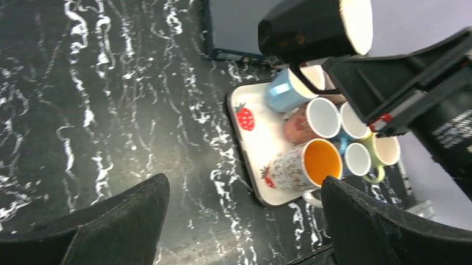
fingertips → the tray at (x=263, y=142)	408 mm
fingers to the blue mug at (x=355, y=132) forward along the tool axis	287 mm
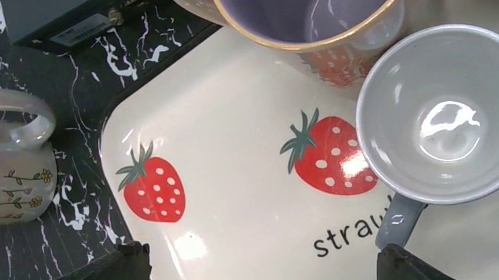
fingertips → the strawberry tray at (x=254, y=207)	146 mm
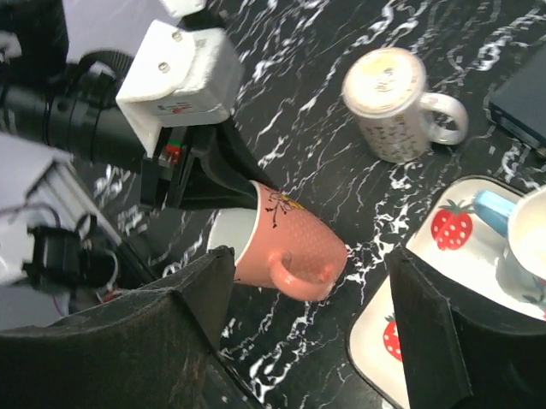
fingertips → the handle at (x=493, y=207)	228 mm
